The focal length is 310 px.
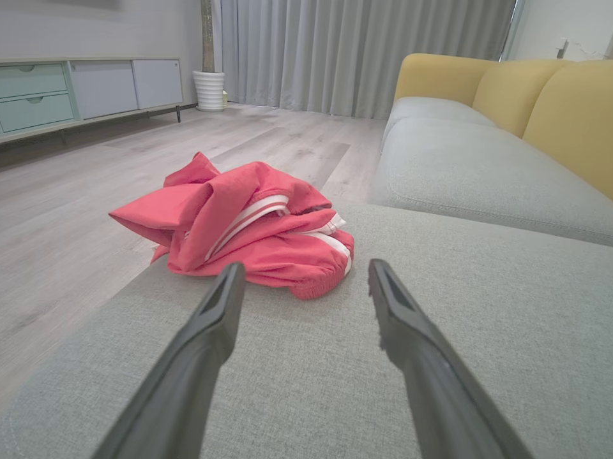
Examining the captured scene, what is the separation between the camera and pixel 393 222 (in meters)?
0.454

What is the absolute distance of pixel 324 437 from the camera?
0.191m

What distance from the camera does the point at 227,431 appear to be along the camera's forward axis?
19.2 cm

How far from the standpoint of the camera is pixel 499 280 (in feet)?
1.067

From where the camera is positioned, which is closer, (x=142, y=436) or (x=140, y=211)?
(x=142, y=436)

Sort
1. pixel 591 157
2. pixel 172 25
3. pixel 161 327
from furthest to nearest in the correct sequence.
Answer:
pixel 172 25 → pixel 591 157 → pixel 161 327

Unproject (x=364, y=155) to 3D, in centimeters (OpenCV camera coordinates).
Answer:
(41.5, -52.3, 224.7)

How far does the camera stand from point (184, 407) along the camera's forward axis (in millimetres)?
59

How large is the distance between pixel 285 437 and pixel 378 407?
0.066 m

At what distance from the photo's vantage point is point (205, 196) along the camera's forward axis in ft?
0.901

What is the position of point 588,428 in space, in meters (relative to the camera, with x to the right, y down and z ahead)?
(0.189, 0.134, 0.194)

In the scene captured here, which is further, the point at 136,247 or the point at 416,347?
the point at 136,247

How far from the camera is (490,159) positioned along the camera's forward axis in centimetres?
83.8

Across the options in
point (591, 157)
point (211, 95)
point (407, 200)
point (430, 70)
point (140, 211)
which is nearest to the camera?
point (140, 211)

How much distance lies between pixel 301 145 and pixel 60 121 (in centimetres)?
148.7

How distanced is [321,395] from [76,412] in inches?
6.59

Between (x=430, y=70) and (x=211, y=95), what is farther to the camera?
(x=211, y=95)

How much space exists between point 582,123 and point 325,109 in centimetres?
307.1

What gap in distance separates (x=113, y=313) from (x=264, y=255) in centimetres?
14.8

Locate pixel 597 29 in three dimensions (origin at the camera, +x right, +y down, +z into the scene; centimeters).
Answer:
(148.5, -102.6, 154.9)

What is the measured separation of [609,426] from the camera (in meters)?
0.195

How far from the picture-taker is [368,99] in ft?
11.961

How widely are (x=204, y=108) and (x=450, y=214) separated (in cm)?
327.6
